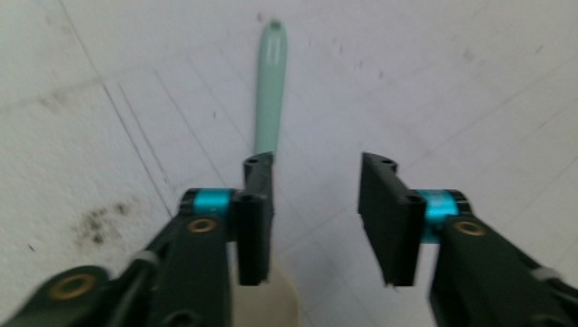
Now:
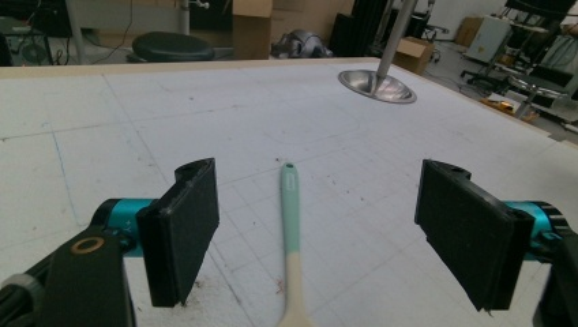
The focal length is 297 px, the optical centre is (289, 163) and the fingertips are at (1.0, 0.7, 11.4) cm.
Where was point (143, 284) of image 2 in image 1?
[41, 211]
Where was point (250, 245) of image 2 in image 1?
[204, 149]
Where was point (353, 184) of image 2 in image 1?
[370, 52]
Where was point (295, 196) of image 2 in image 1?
[278, 73]
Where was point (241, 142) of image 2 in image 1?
out of view
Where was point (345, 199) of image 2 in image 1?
[355, 75]
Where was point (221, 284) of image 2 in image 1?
[156, 207]
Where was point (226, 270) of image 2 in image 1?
[166, 187]
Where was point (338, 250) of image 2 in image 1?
[336, 151]
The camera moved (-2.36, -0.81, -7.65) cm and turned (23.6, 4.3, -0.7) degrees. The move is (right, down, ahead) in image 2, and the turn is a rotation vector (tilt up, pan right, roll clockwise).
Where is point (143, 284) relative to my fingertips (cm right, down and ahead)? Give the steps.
Match in image 1: (41, 211)
Lens distortion: small
With the camera's turn undone = (41, 211) rotated by (-23.6, -4.3, 0.7) degrees = (-52, 360)
Disparity in x = -52 - 143 = -195 px
Pixels from centre = -52 - 289 = -341 px
Depth = (focal length · move right - pixels from centre · move ahead) / disparity = (297 · (-2.36) - (-341) · (-7.65)) / (-195) = (-700.92 - 2608.65) / (-195) = -3309.57 / (-195) = 17.0 cm
Right of the camera = (x - centre x) · depth / focal length = (143 - 289) · 17.0 / 297 = -8.4 cm
Down from the camera = (y - centre y) · depth / focal length = (284 - 163) · 17.0 / 297 = 6.9 cm
Offset = (right, down, depth) - fingertips = (-8.4, 6.9, 17.0) - (1.0, 0.7, 11.4) = (-9.4, 6.2, 5.6) cm
Would the fingertips close on that exact spot? no
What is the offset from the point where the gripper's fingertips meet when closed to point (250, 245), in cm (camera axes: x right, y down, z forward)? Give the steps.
Match in image 1: (204, 149)
Lens distortion: small
With the camera's turn undone = (204, 149) rotated by (-23.6, -4.3, 0.7) degrees = (172, 276)
Disparity in x = 172 - 250 = -78 px
Pixels from centre = 172 - 289 = -117 px
Depth = (focal length · move right - pixels from centre · move ahead) / disparity = (297 · (-2.36) - (-117) · (-7.65)) / (-78) = (-700.92 - 895.05) / (-78) = -1595.97 / (-78) = 20.5 cm
Right of the camera = (x - centre x) · depth / focal length = (250 - 289) · 20.5 / 297 = -2.7 cm
Down from the camera = (y - centre y) · depth / focal length = (245 - 163) · 20.5 / 297 = 5.7 cm
Offset = (right, down, depth) - fingertips = (-2.7, 5.7, 20.5) - (1.0, 0.7, 11.4) = (-3.7, 5.0, 9.1) cm
Would the fingertips close on that exact spot? no
